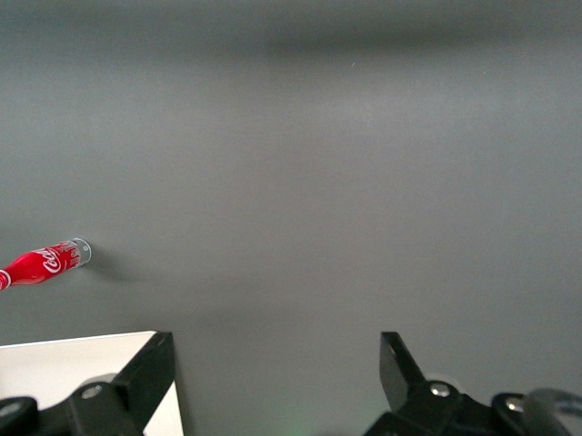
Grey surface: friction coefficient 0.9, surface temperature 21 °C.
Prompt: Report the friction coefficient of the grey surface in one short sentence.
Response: The grey surface has a friction coefficient of 0.9.

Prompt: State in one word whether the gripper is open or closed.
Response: Open

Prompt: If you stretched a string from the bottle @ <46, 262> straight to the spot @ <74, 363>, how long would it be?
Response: ~25.8 centimeters

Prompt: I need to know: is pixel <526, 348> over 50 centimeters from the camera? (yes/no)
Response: yes

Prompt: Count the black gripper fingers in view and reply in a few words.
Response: Two black fingers

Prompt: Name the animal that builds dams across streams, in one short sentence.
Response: Beavers build dams across streams.

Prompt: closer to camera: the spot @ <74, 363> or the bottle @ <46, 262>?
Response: the bottle

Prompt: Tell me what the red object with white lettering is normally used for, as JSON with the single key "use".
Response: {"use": "holding a drink"}

